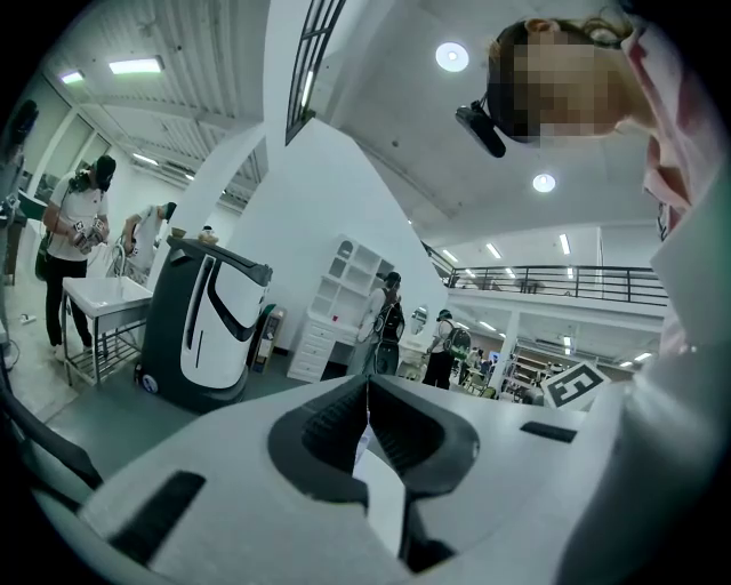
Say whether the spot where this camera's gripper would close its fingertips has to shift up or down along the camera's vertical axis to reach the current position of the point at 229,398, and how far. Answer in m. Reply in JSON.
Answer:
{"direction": "down", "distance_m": 0.630}

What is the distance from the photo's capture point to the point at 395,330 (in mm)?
1853

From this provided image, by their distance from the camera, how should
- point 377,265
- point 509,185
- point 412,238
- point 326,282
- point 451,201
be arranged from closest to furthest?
point 326,282 → point 377,265 → point 412,238 → point 509,185 → point 451,201

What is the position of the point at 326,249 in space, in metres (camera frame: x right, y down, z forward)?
(-0.538, -0.567, 2.325)

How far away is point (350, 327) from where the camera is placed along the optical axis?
2226mm

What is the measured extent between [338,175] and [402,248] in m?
1.58

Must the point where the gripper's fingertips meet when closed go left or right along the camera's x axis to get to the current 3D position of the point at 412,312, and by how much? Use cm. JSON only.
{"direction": "right", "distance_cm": 86.2}

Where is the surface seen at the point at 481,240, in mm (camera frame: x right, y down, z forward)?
(4445, -1905, 5702)

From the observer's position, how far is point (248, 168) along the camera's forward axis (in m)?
2.38

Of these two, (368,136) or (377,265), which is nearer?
(377,265)

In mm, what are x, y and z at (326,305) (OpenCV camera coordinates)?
(-509, 201, 2222)

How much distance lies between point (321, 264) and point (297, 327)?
0.92m

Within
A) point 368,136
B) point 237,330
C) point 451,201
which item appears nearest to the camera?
point 237,330

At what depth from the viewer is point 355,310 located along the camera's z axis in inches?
96.15

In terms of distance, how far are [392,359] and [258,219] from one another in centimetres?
239.8

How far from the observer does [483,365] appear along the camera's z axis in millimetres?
4829

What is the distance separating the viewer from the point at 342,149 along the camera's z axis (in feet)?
7.68

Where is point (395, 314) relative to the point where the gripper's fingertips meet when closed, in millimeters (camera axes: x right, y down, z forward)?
(330, 214, 1743)

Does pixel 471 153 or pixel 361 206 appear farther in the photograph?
pixel 471 153

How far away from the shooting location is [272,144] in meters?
1.57

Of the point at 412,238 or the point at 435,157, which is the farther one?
the point at 435,157

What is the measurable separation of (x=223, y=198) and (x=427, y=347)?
6.18 meters

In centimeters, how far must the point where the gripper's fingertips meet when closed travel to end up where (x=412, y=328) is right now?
314.7

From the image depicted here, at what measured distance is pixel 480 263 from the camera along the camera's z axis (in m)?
6.70

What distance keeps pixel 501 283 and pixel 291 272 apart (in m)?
5.97

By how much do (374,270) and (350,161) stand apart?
1.84m

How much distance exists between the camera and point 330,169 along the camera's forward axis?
7.513ft
